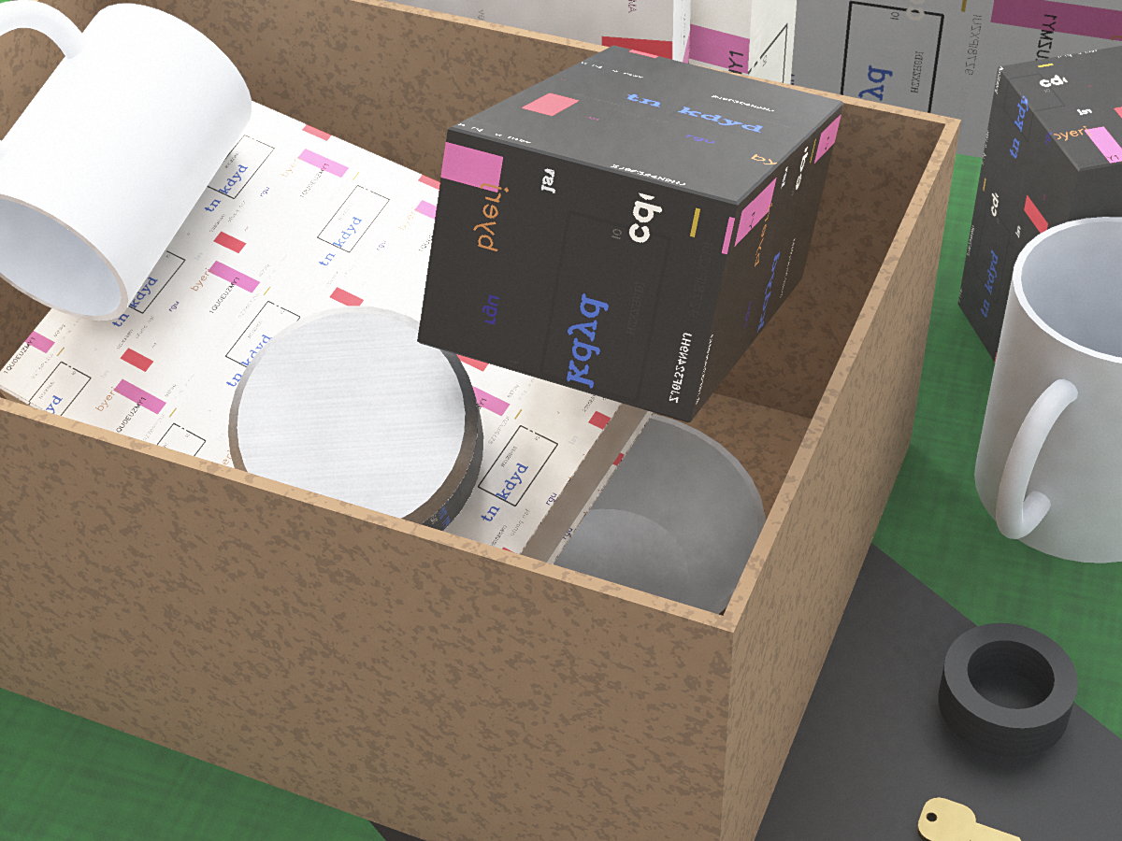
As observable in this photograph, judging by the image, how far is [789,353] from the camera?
764 mm

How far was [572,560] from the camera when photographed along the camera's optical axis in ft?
2.378

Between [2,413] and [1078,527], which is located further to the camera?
[1078,527]

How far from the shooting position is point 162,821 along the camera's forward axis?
0.650 meters

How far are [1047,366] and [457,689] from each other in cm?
26.4

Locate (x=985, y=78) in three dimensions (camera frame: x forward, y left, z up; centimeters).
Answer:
(119.5, -28.6, 23.1)

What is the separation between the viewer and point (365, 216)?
69.4 cm

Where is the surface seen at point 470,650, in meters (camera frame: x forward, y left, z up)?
(0.547, 0.028, -0.071)

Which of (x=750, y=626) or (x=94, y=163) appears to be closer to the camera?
(x=750, y=626)

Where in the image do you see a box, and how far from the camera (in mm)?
(625, 226), 522 mm

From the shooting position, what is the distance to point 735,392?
2.601 feet

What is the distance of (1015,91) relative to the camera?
0.736 metres

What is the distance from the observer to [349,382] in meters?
0.601

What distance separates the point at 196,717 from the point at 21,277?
184mm

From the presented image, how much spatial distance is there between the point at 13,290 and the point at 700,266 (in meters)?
0.376

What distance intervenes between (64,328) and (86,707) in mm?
148

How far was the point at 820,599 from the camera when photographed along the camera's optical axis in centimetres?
63.7

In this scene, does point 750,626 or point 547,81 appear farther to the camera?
point 547,81
